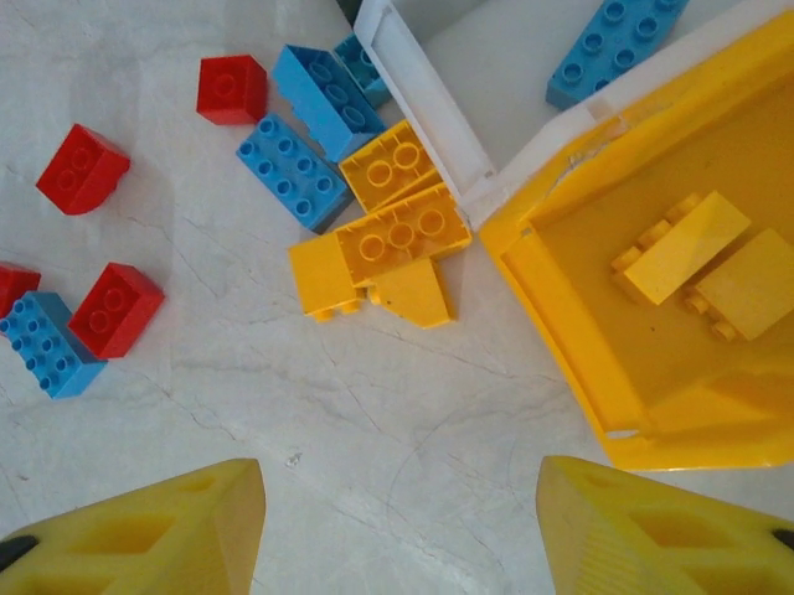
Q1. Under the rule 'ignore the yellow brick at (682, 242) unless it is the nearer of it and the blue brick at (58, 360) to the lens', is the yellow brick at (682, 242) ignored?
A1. No.

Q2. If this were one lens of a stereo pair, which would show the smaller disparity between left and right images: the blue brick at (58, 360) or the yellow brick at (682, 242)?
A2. The blue brick.

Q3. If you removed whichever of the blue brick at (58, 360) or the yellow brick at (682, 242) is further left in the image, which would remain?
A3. The yellow brick.

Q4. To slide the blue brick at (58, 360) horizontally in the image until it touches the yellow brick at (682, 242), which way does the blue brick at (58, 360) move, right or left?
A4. Right.

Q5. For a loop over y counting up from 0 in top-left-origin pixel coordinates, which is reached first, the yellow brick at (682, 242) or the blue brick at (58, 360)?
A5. The yellow brick.

